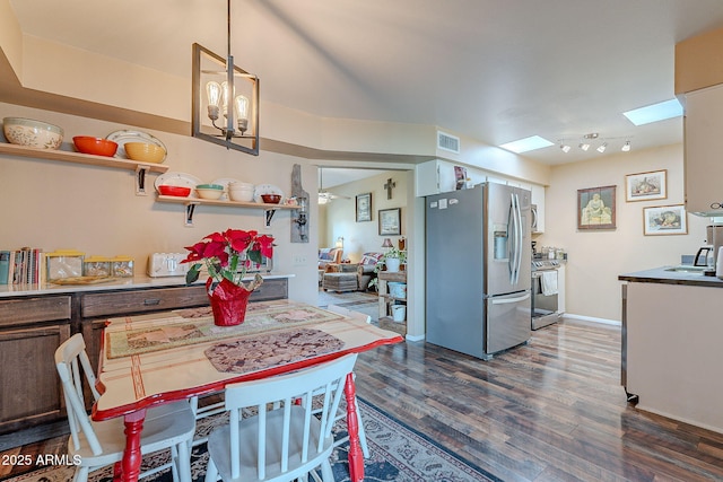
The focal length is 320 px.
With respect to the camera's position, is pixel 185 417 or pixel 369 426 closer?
pixel 185 417

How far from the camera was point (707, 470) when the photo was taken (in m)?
1.72

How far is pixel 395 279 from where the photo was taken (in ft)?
15.4

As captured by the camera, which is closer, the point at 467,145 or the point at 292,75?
the point at 292,75

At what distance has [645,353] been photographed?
234 cm

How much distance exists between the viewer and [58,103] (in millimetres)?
2232

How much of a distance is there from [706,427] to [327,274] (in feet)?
20.6

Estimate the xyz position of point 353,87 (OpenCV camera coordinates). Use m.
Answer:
(-0.07, -1.31, 2.76)

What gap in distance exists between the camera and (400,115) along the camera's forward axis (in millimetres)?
3402

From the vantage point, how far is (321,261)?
8891mm

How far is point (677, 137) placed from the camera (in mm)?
4031

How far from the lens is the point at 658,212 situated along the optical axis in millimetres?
4441

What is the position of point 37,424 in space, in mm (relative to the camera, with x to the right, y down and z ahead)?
(-1939, 1103, 1935)

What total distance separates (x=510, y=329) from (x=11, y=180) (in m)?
4.50

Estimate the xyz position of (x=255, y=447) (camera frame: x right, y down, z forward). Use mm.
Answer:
(-396, 775, 1211)

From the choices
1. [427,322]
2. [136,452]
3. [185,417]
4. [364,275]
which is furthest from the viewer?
[364,275]

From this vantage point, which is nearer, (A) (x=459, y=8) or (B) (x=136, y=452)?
(B) (x=136, y=452)

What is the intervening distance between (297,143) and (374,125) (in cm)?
90

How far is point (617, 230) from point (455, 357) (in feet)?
11.2

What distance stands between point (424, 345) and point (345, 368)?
2.95 m

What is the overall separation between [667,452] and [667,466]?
17 cm

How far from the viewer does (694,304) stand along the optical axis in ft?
7.04

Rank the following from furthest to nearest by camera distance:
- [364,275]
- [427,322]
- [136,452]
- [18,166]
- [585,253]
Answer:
[364,275]
[585,253]
[427,322]
[18,166]
[136,452]
